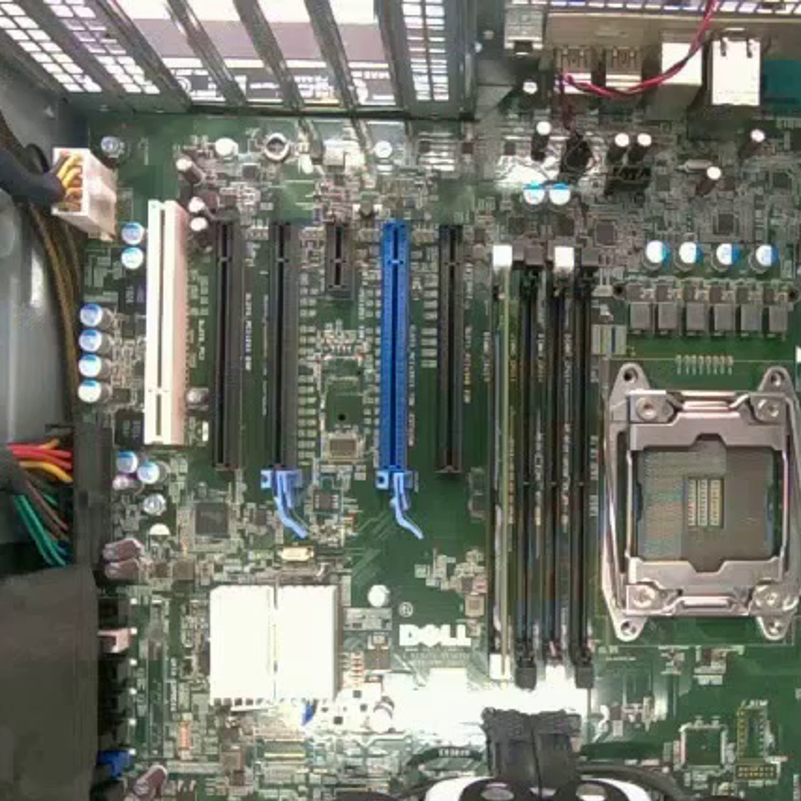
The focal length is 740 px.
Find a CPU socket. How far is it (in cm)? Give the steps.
Pixel: (704, 501)
Edges: (706, 391), (706, 616)
Apparent size = 616 - 391 = 225 px
Physical size ~ 6.3 cm
Distance = focal length * physical size / apparent size = 740 * 6.3 / 225 = 20.7 cm
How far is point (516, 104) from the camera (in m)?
0.208
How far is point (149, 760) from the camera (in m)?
0.201
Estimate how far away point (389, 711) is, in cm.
20.4
